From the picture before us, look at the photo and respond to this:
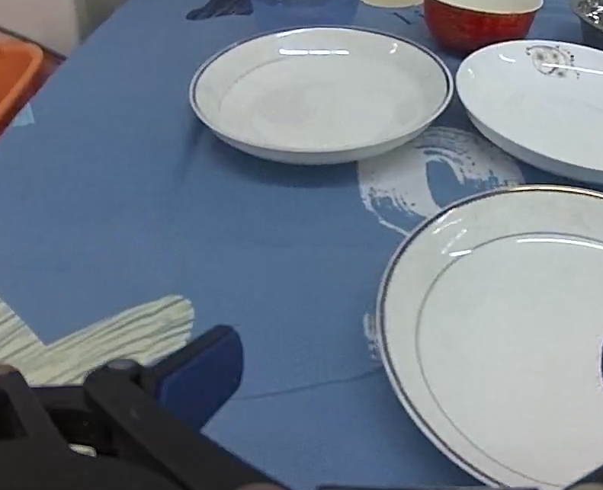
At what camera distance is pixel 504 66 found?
39.3 centimetres

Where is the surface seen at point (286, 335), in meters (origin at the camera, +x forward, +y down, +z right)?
(0.255, 0.041, -0.008)

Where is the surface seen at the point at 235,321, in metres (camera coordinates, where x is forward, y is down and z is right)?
(0.263, 0.036, -0.031)

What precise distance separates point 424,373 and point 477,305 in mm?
48

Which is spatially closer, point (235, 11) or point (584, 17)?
point (584, 17)

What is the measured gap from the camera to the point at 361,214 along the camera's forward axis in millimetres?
310

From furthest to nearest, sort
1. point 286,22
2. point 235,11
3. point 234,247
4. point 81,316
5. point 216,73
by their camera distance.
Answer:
point 235,11 > point 286,22 > point 216,73 > point 234,247 > point 81,316

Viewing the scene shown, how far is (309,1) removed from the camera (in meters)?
0.497

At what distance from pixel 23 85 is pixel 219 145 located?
1.304 ft

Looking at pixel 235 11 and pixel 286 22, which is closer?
pixel 286 22

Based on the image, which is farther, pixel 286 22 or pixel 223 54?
pixel 286 22

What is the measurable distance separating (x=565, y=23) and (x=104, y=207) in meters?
0.481

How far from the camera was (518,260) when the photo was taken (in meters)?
0.263

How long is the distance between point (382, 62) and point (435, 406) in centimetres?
28.2

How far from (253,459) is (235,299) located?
8.4 centimetres

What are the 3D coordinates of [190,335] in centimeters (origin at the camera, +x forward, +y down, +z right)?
(25.8, 4.2, -5.2)

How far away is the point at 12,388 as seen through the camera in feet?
0.293

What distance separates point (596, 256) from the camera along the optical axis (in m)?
0.258

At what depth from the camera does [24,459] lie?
0.069 metres

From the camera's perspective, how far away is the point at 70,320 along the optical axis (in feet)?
0.875

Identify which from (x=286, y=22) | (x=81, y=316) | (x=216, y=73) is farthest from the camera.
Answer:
(x=286, y=22)

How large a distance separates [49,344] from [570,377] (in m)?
0.239

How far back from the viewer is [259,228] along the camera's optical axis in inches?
12.08
